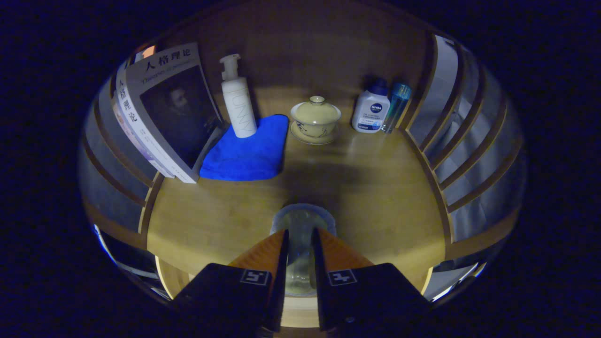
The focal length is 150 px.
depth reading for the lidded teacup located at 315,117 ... 21.7cm.
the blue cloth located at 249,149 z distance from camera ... 22.2cm.
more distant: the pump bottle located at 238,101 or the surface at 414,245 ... The pump bottle located at 238,101.
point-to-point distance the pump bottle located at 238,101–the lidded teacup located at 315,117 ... 13.8cm.
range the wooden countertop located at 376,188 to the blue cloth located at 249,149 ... 20.3cm.
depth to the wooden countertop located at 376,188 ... 20.3cm.
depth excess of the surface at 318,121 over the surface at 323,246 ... 11.4cm.
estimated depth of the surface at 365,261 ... 8.0cm.
